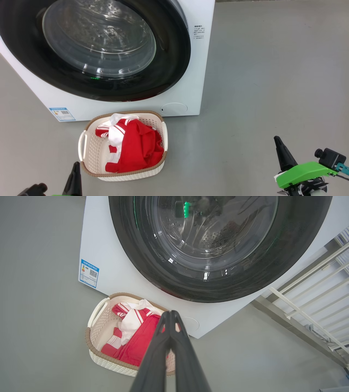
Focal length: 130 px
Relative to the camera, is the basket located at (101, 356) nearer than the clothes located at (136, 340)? Yes.
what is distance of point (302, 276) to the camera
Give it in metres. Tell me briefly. Roughly 1.025 m from the viewpoint.
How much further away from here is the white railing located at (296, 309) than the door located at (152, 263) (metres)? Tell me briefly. It's 0.826 m farther away.
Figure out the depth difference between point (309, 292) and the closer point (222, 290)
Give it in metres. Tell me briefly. Point (309, 292) sits 0.697 m further back.
